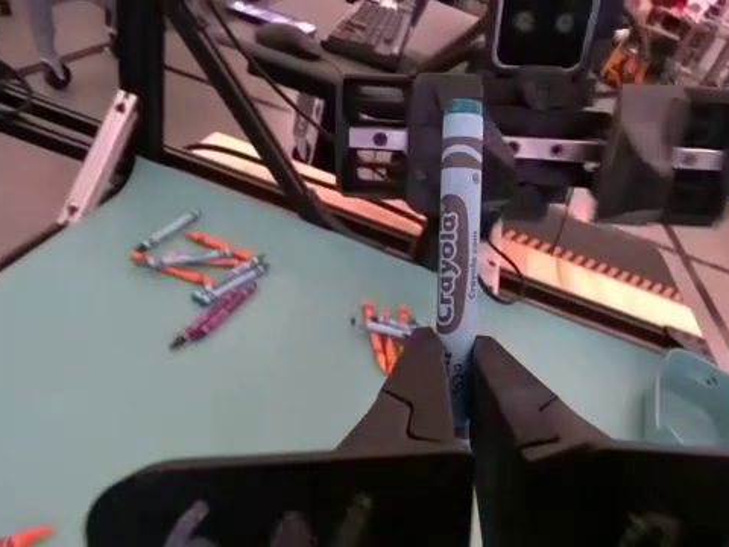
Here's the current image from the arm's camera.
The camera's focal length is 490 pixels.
Question: The spot at pixel (538, 357) and the blue-grey crayon seen at (450, 259): which one is nearer to the camera?
Answer: the blue-grey crayon seen at (450, 259)

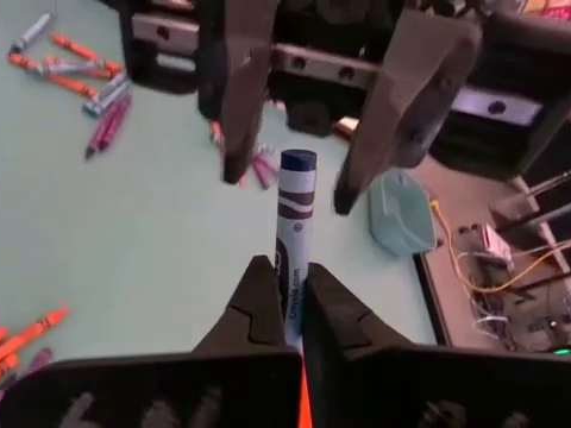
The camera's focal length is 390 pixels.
Question: The blue-grey crayon seen at (295, 220) and the spot at pixel (531, 340): which one is nearer to the camera?
Answer: the blue-grey crayon seen at (295, 220)

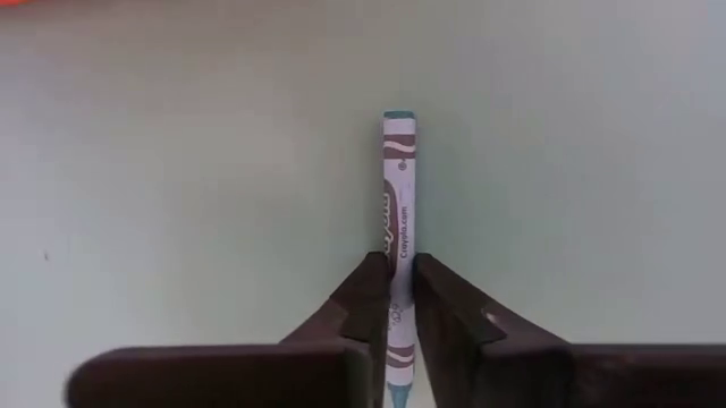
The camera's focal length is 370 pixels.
Question: The blue-grey crayon seen at (396, 170) and the spot at pixel (17, 272): which one is nearer to the camera?
Answer: the blue-grey crayon seen at (396, 170)

